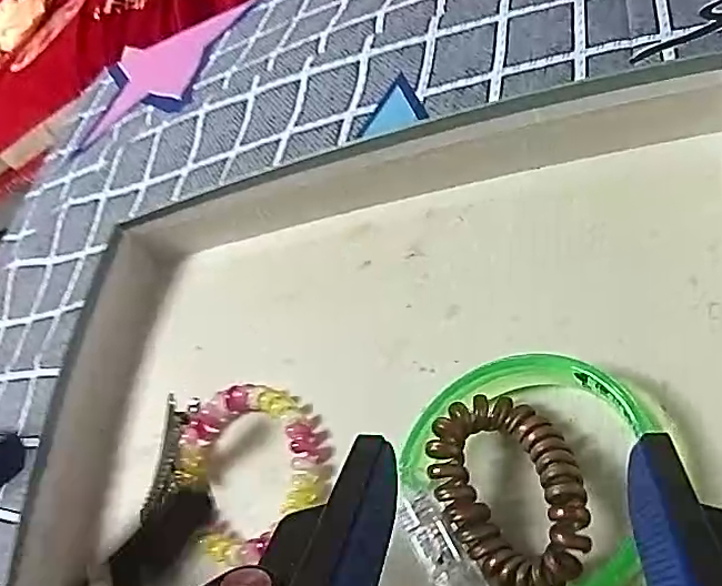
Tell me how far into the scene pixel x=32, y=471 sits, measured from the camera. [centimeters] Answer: about 26.8 centimeters
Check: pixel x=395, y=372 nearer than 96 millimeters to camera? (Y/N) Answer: N
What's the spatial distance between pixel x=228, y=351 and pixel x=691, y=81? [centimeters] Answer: about 20.7 centimeters
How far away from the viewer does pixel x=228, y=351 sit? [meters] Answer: about 0.284 meters
